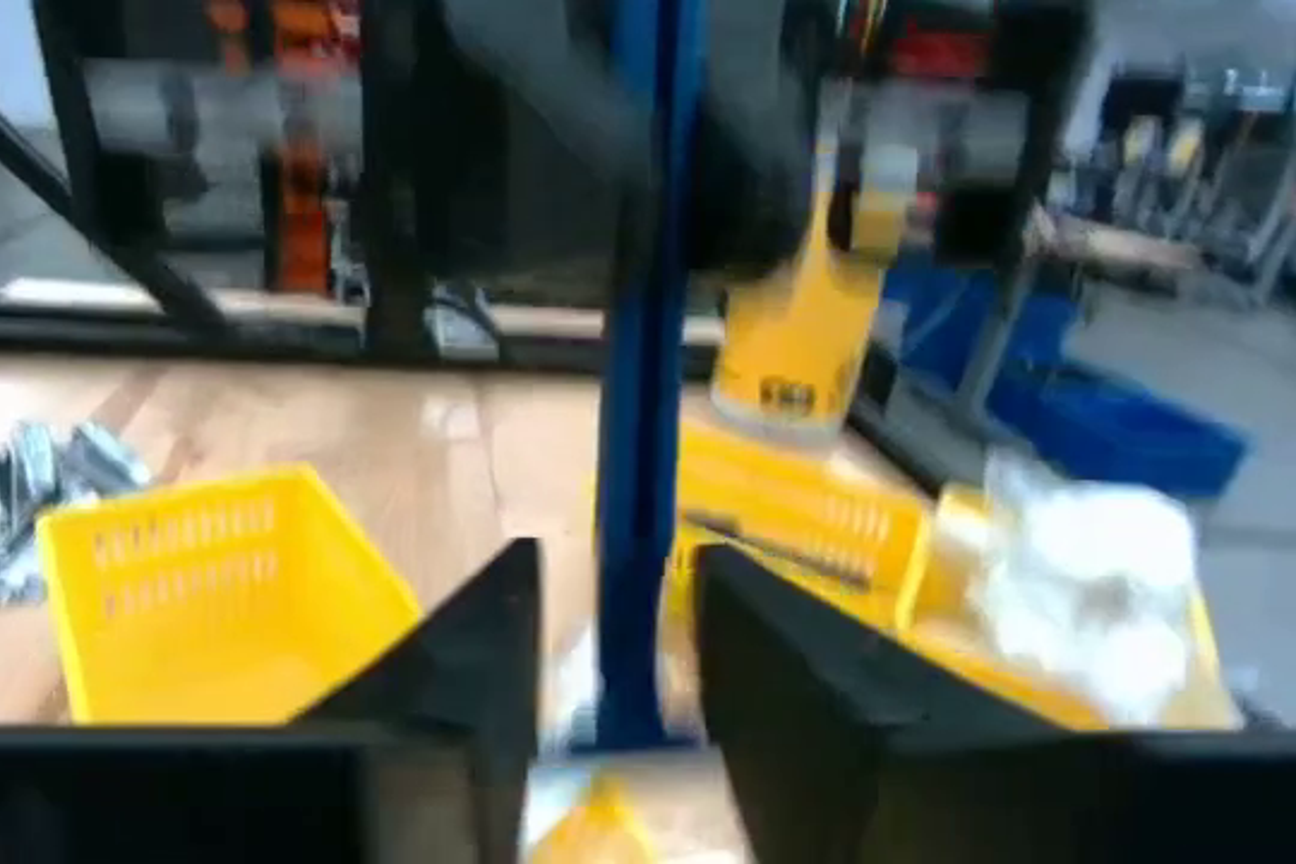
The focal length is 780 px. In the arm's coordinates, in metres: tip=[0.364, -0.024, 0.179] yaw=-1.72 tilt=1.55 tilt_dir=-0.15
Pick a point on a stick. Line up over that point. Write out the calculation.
Stick: at (642, 313)
Spot straight below the gripper: (613, 568)
Error right in the image ~ -0.002 m
Error up in the image ~ -0.004 m
Image right, in the arm's axes = (cos(yaw), sin(yaw)) = (cos(-1.72), sin(-1.72)) = (-0.149, -0.989)
Image up, in the arm's axes = (-sin(yaw), cos(yaw)) = (0.989, -0.149)
Move = error right * image right + error up * image up = -0.002 * (-0.149, -0.989) + (-0.004) * (0.989, -0.149) = (-0.004, 0.003) m
Target = tip + move = (0.364, -0.024) + (-0.004, 0.003) = (0.360, -0.021) m
Length of the move = sqrt((-0.004)**2 + 0.003**2) = 0.005 m
Lined up before moving (within 0.02 m)? 0.005 < 0.02, so yes
